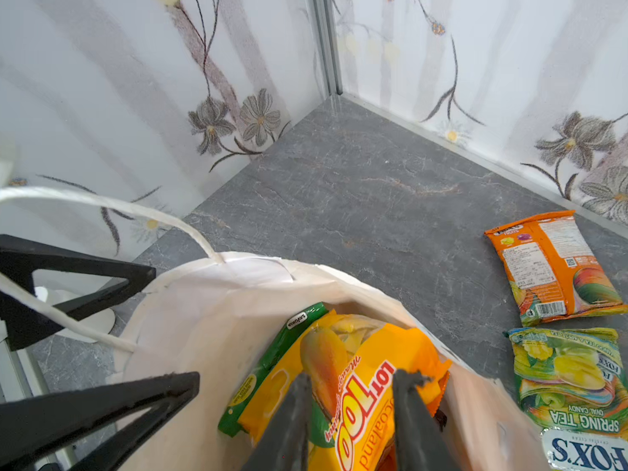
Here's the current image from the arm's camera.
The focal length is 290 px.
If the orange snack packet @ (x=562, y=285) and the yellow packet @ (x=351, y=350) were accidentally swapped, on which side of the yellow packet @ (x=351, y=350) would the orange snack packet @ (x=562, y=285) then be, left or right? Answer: left
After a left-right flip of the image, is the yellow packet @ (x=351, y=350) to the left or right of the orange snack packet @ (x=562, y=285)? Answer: right
